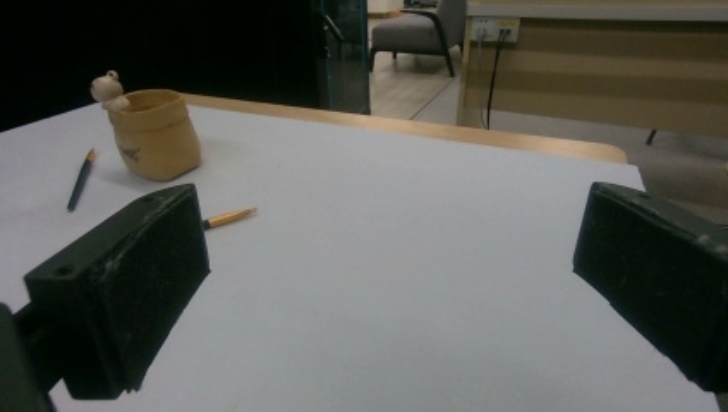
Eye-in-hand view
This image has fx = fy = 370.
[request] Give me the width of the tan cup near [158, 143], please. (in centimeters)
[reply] Approx. 7.3 cm.
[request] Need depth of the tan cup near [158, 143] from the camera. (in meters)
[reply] Approx. 0.371 m.
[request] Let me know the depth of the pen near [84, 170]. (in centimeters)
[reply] Approx. 41.2 cm.
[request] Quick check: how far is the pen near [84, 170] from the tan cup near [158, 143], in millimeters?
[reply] Approx. 116 mm.
